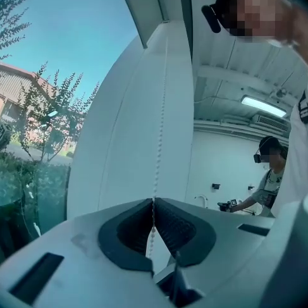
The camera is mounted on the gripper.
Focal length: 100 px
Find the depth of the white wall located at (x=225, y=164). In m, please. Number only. 2.35
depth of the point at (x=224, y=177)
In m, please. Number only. 2.26
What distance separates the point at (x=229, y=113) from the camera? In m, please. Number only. 2.07
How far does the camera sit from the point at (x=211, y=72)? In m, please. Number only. 1.08
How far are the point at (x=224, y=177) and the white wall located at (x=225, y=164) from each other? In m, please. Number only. 0.36
